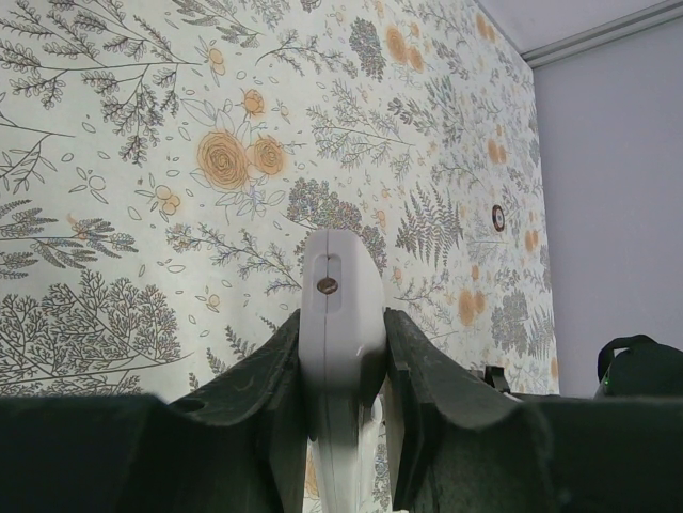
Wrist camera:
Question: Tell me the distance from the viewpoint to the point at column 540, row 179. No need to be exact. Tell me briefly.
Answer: Around 34 inches.

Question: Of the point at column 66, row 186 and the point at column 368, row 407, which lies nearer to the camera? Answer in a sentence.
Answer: It's the point at column 368, row 407.

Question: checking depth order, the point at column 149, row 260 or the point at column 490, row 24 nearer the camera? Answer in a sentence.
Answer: The point at column 149, row 260 is closest.

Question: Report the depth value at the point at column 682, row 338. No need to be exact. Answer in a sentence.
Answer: It's roughly 29 inches from the lens.

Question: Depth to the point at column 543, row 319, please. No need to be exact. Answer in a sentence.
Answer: The depth is 31 inches.

